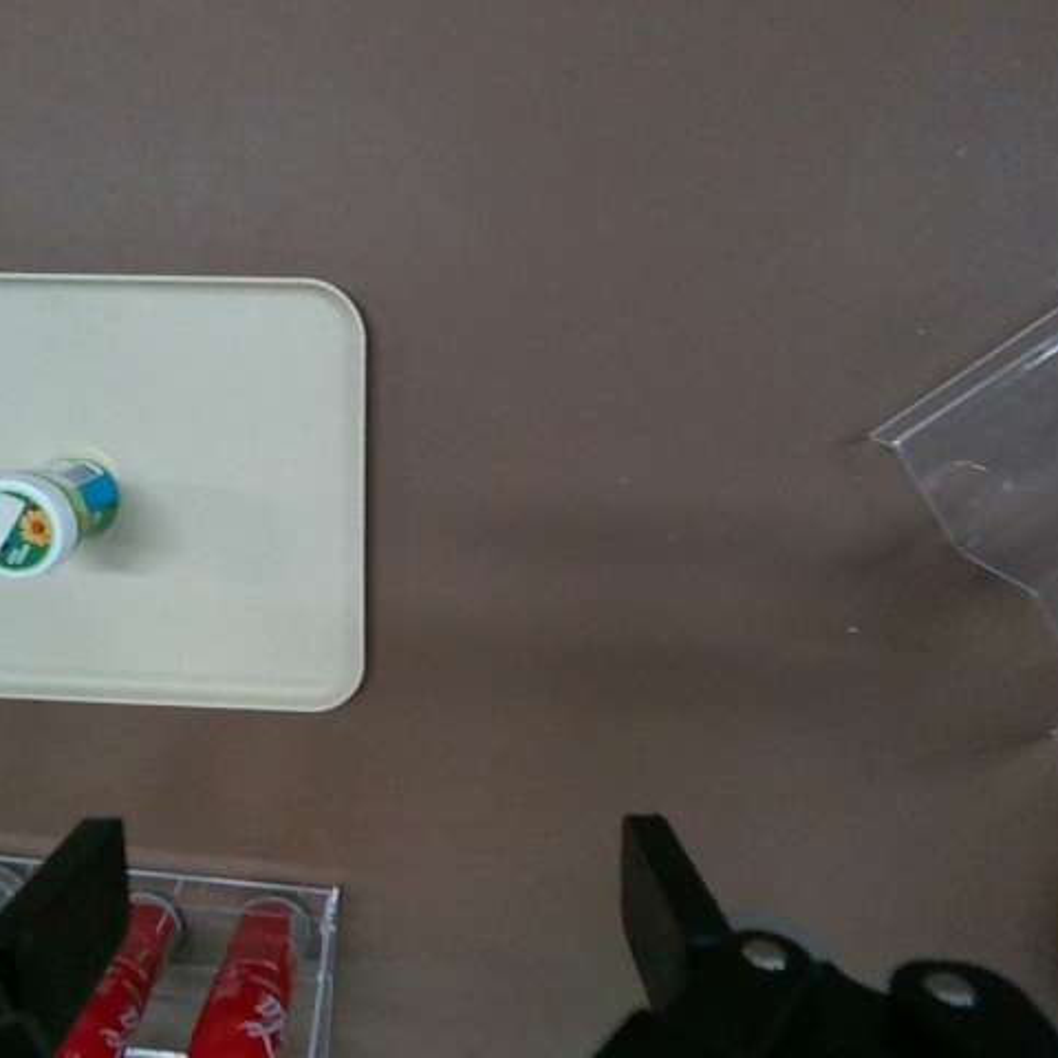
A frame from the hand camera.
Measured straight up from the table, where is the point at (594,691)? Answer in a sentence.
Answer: It's 0.0 centimetres up.
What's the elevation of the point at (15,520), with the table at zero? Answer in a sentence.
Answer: Its height is 8.6 centimetres.
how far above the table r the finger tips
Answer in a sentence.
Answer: The tips are 37.3 centimetres up.
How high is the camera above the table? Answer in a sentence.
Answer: The camera is at 51.0 centimetres.
